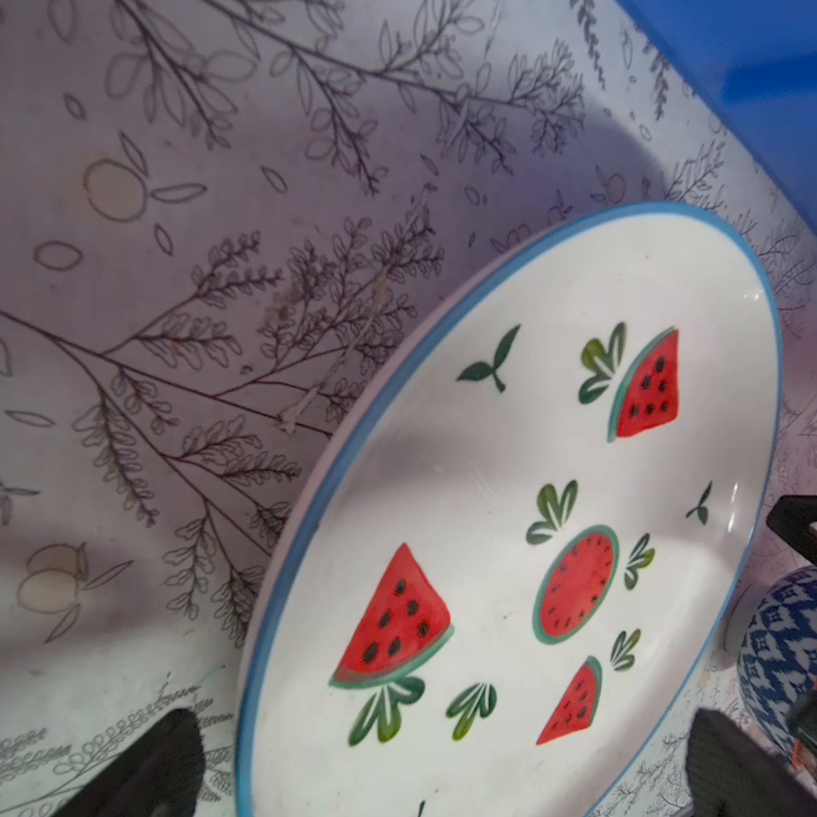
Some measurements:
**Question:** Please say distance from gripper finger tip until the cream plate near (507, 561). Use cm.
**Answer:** 5.6

